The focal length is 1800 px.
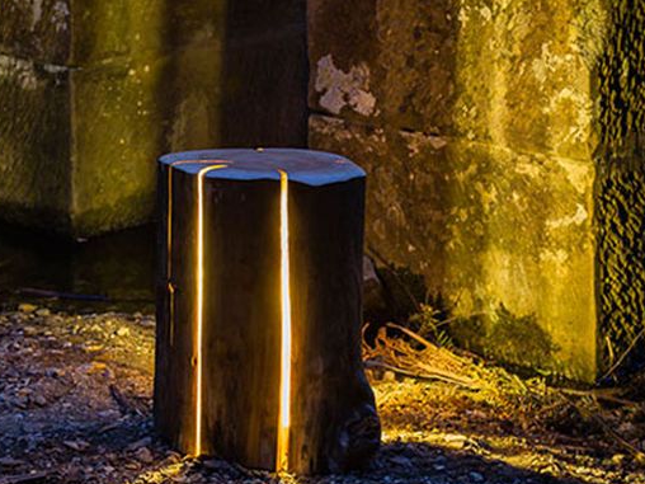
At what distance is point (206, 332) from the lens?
4066 millimetres

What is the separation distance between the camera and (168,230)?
4146 millimetres

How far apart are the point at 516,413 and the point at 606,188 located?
0.75 m

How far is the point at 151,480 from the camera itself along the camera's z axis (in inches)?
159

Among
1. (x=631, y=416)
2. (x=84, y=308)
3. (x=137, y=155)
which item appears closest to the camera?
(x=631, y=416)

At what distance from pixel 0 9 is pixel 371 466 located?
3162 mm

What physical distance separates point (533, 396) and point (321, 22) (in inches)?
55.5

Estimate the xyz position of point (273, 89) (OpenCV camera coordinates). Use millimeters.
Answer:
(-200, -624, 7351)

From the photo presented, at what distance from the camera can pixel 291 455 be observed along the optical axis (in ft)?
13.4

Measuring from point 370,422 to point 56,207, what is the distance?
2.88 meters

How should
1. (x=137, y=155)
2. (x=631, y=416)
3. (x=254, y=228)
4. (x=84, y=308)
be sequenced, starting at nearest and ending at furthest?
(x=254, y=228)
(x=631, y=416)
(x=84, y=308)
(x=137, y=155)

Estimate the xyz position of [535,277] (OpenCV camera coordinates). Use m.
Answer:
(0.62, 0.10, 5.25)

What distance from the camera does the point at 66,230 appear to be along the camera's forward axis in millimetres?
6714

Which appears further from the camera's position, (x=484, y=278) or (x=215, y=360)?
(x=484, y=278)

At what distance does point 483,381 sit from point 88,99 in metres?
2.21

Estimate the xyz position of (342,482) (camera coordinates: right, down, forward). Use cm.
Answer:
(4, 54, 407)

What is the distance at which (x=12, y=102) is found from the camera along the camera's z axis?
6740 millimetres

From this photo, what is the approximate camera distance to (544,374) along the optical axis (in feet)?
17.2

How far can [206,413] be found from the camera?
412 cm

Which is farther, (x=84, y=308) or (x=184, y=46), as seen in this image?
(x=184, y=46)

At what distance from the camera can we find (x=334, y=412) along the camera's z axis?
4102 millimetres

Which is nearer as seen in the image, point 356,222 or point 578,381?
point 356,222

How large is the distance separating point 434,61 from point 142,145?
1923 mm
